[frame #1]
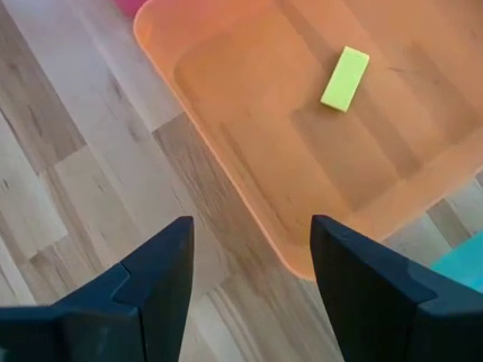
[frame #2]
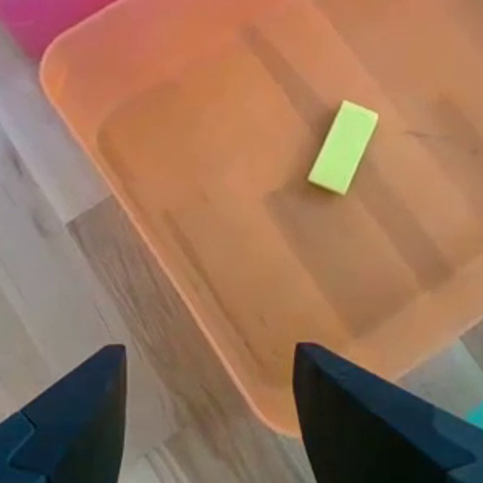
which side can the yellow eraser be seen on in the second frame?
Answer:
right
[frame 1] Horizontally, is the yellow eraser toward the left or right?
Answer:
right
